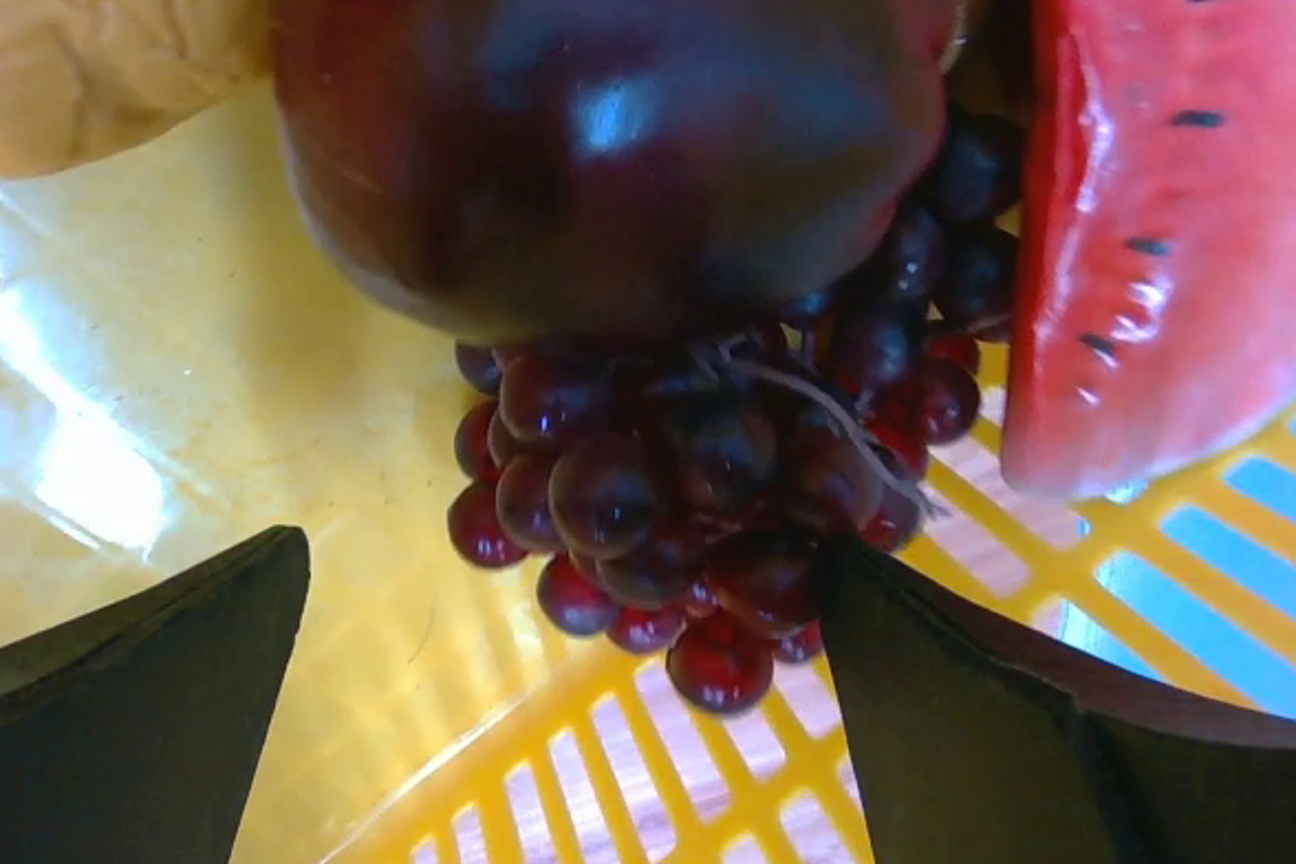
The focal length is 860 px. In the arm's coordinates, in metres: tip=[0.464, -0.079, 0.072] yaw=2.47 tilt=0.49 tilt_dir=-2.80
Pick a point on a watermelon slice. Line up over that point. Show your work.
Watermelon slice: at (1153, 184)
Where the gripper would land: (558, 552)
Offset right in the picture ≈ 0.095 m
Offset up in the picture ≈ 0.060 m
Picture right, in the arm's axes = (cos(yaw), sin(yaw)) = (cos(2.47), sin(2.47)) = (-0.783, 0.622)
Picture up, in the arm's axes = (-sin(yaw), cos(yaw)) = (-0.622, -0.783)
Move = offset right × picture right + offset up × picture up = 0.095 × (-0.783, 0.622) + 0.060 × (-0.622, -0.783) = (-0.112, 0.012) m
New position = tip + move = (0.464, -0.079) + (-0.112, 0.012) = (0.352, -0.067) m
Distance to move = √((-0.112)² + 0.012²) = 0.113 m
Already lined up (within 0.02 m)? 0.113 ≥ 0.02, so no
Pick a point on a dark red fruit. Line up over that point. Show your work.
Dark red fruit: at (602, 113)
Where the gripper would land: (558, 552)
Offset right in the picture ≈ -0.001 m
Offset up in the picture ≈ 0.073 m
Picture right, in the arm's axes = (cos(yaw), sin(yaw)) = (cos(2.47), sin(2.47)) = (-0.783, 0.622)
Picture up, in the arm's axes = (-sin(yaw), cos(yaw)) = (-0.622, -0.783)
Move = offset right × picture right + offset up × picture up = -0.001 × (-0.783, 0.622) + 0.073 × (-0.622, -0.783) = (-0.045, -0.058) m
New position = tip + move = (0.464, -0.079) + (-0.045, -0.058) = (0.419, -0.137) m
Distance to move = √((-0.045)² + (-0.058)²) = 0.073 m
Already lined up (within 0.02 m)? 0.073 ≥ 0.02, so no
